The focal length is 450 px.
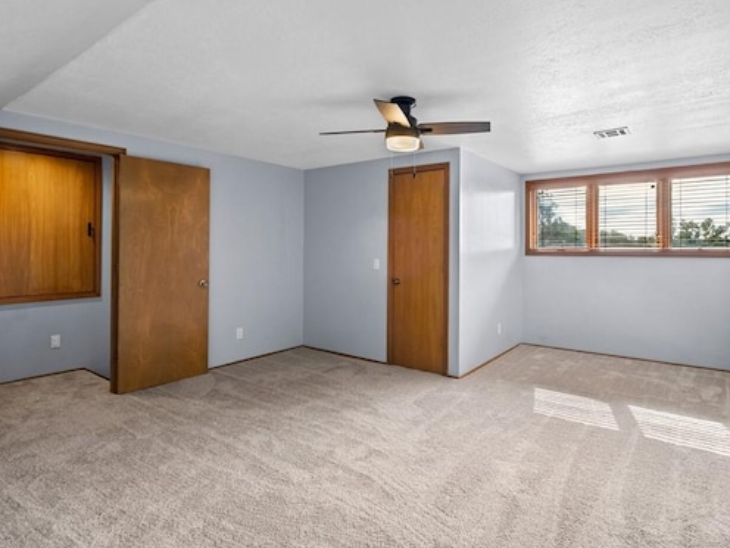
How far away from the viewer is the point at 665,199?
473cm

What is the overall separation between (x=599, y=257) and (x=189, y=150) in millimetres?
4767

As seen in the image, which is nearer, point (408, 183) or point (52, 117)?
point (52, 117)

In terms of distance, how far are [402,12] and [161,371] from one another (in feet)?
12.7

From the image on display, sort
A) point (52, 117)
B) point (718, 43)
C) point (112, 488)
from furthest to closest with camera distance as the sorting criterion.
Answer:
point (52, 117) → point (112, 488) → point (718, 43)

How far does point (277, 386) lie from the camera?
4277mm

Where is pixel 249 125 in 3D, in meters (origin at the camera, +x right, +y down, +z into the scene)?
(-0.95, -1.24, 3.78)

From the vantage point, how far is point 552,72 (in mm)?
2420

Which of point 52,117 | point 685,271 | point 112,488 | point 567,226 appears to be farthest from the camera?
point 567,226

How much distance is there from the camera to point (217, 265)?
4.92 m

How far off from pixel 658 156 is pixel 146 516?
17.4 ft

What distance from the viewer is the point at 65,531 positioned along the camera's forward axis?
2203mm

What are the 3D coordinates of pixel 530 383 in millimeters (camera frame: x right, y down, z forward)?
(1605, 1056, 4222)

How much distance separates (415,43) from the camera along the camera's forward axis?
2.15 meters

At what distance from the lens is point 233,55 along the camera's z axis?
7.79ft

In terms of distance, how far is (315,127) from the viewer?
374 cm

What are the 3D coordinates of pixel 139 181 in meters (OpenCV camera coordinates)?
(-2.03, -0.84, 4.20)

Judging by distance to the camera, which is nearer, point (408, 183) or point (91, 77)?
point (91, 77)

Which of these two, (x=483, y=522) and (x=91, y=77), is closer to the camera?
(x=483, y=522)

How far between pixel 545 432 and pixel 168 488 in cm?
240

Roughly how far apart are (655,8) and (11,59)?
2.82m

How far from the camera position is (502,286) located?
17.4ft

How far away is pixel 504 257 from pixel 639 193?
1709 millimetres
